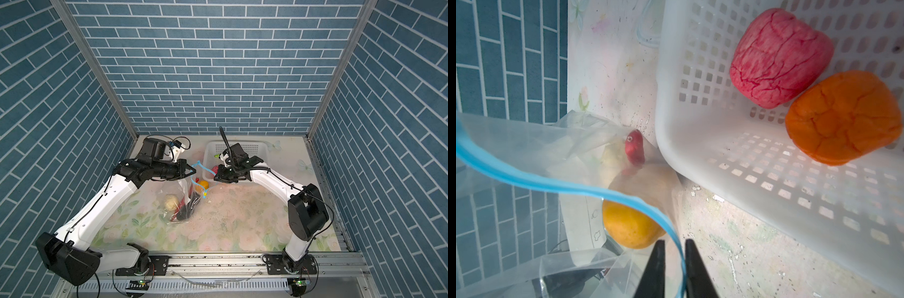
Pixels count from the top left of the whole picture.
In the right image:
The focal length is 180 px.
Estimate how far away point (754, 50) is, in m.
0.14
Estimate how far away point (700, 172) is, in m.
0.14
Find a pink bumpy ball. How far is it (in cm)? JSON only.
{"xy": [779, 57], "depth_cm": 12.8}
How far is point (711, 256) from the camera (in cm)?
26.0
